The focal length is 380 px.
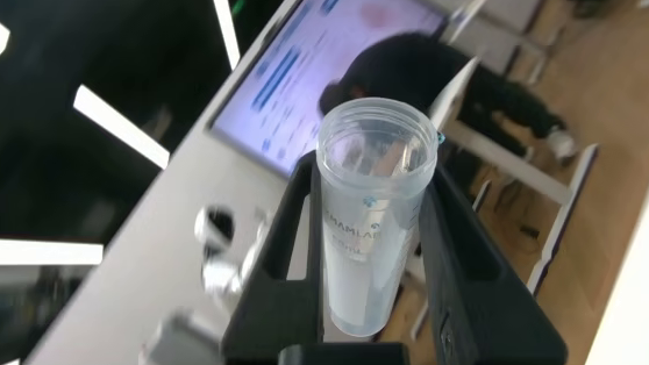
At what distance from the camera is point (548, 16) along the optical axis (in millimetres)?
3317

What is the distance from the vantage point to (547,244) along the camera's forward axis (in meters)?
1.595

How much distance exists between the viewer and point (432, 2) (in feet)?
10.120

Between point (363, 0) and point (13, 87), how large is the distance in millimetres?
2922

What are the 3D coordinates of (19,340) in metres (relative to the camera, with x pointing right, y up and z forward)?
(-3.126, -1.614, 3.929)

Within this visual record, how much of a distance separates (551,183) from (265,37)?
226.2 centimetres

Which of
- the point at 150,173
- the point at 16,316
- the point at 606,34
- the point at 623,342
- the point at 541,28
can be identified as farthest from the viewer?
the point at 150,173

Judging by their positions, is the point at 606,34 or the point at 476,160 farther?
the point at 476,160

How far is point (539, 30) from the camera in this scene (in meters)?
3.363

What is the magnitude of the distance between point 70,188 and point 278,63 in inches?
107.94

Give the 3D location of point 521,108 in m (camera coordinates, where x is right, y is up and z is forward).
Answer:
(1.046, 0.392, 1.947)

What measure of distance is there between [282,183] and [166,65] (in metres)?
2.237

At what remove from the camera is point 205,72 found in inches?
185.62

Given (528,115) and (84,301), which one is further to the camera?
(84,301)

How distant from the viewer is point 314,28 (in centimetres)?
295.6

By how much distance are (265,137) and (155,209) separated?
3.388 feet

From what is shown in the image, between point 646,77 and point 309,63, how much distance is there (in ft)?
6.803

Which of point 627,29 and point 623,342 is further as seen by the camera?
point 627,29

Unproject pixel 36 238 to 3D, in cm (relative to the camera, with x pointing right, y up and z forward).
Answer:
(-299.8, -58.7, 397.8)

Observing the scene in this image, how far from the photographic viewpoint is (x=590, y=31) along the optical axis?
7.657 feet

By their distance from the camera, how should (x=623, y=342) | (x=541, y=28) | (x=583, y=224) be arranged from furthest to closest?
(x=541, y=28), (x=583, y=224), (x=623, y=342)

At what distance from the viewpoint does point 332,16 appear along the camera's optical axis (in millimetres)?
2982

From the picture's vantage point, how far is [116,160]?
4281 mm
